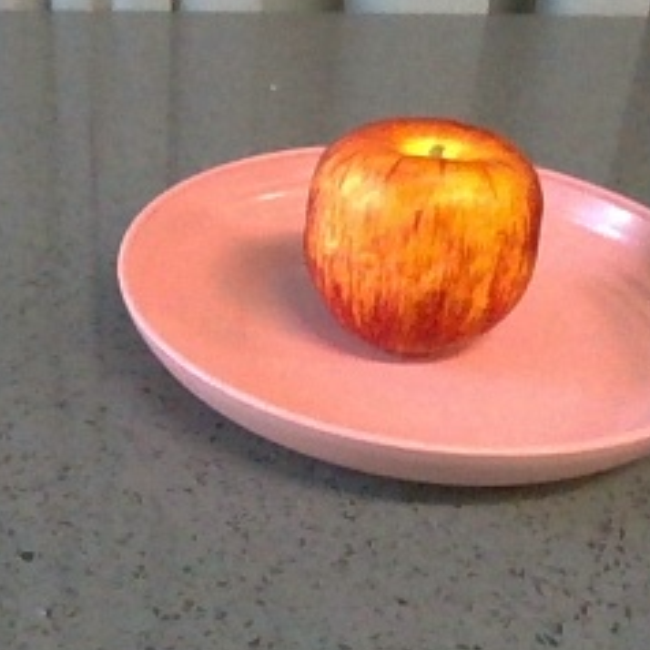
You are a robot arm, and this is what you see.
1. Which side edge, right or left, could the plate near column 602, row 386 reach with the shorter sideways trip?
right
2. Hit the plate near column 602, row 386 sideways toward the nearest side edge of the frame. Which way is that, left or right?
right
